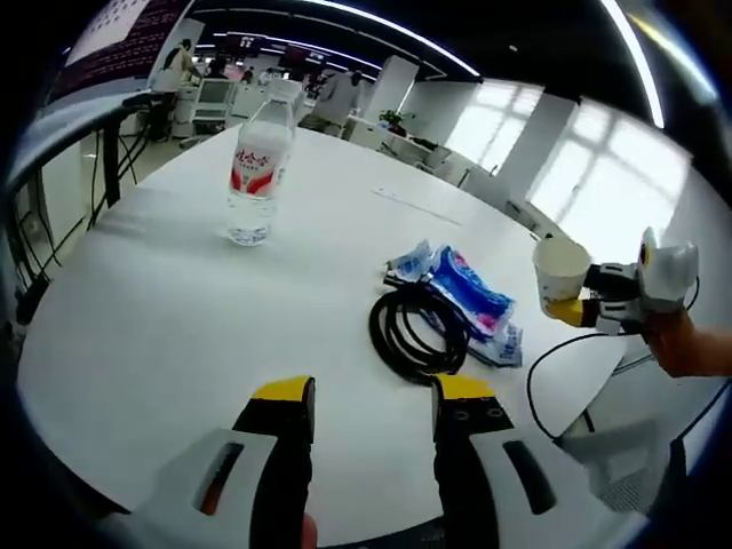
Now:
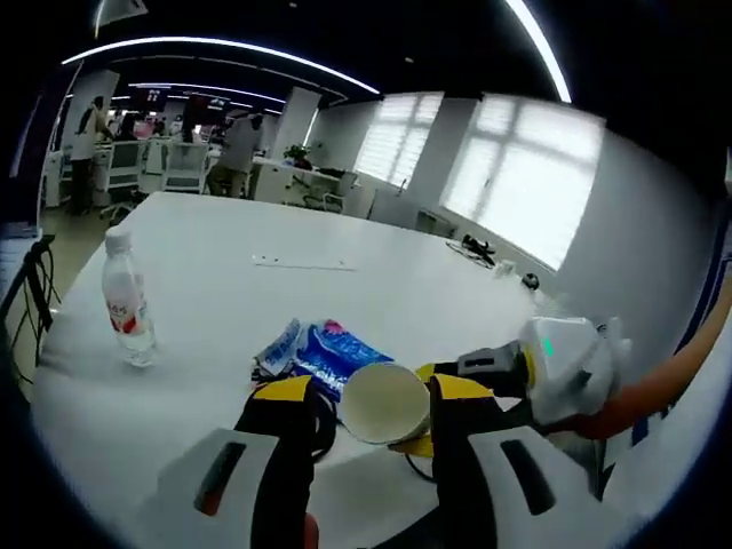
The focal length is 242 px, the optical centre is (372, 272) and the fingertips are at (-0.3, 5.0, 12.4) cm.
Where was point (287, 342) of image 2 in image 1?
[419, 258]
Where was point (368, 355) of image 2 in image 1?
[491, 290]
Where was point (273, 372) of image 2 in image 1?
[407, 280]
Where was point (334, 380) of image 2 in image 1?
[461, 305]
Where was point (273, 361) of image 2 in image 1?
[404, 273]
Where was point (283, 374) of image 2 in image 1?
[419, 285]
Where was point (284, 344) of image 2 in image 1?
[416, 259]
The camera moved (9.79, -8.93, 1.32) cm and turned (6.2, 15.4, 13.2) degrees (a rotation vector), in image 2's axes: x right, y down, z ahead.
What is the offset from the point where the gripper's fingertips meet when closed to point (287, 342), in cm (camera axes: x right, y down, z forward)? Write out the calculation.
Match in image 1: (419, 258)
Lens distortion: too large to triangulate
Depth by eye ≈ 32.7 cm
Right of the camera ≈ -12.5 cm
Down from the camera ≈ 10.2 cm
From the fingertips = (right, down, depth) - fingertips = (-12.5, 10.2, 32.7) - (-0.3, 5.0, 12.4) = (-12.2, 5.2, 20.3) cm
If I closed now, would that point be between the fingertips? no
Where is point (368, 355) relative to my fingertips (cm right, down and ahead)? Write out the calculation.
Match in image 1: (491, 290)
Lens distortion: small
Corrected for the turn = (491, 290) rotated by (-6.2, -15.4, -13.2) degrees = (423, 295)
Disparity in y = 295 - 355 = -60 px
Pixels from centre = 295 - 272 = 23 px
Depth = (focal length × move down - pixels from centre × move ahead) / disparity = (242 × (-8.93) - 23 × 1.32) / (-60) = (-2161.06 - 30.36) / (-60) = -2191.42 / (-60) = 36.5 cm
Right of the camera ≈ -0.6 cm
Down from the camera ≈ 13.0 cm
From the fingertips = (right, down, depth) - fingertips = (-0.6, 13.0, 36.5) - (-0.3, 5.0, 12.4) = (-0.3, 8.0, 24.1) cm
If I closed now, would that point be between the fingertips? no
